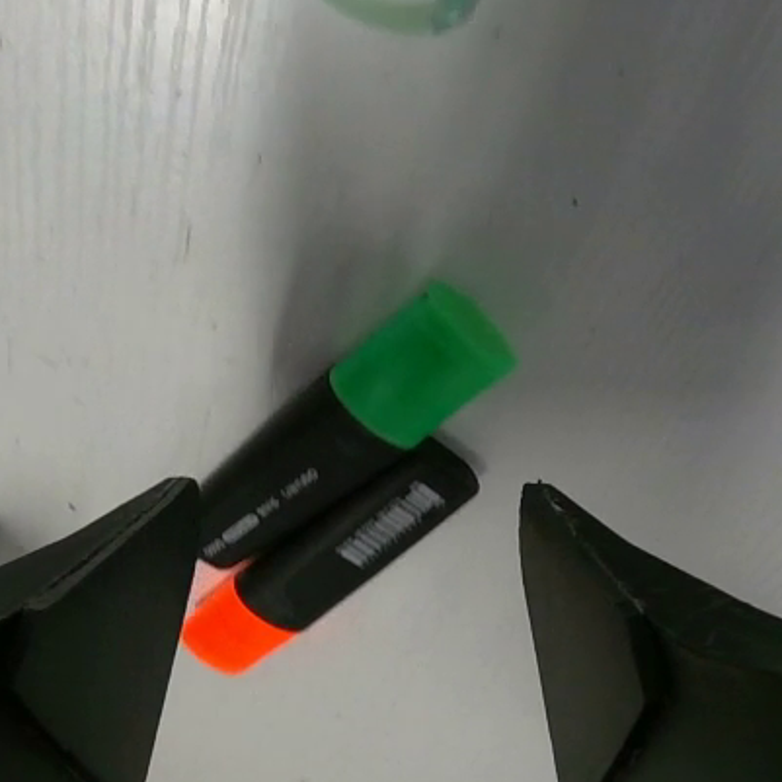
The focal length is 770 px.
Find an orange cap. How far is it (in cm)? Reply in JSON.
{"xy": [223, 630], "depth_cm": 22.3}
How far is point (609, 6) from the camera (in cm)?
12.9
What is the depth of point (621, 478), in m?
0.196
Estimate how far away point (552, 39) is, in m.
0.133
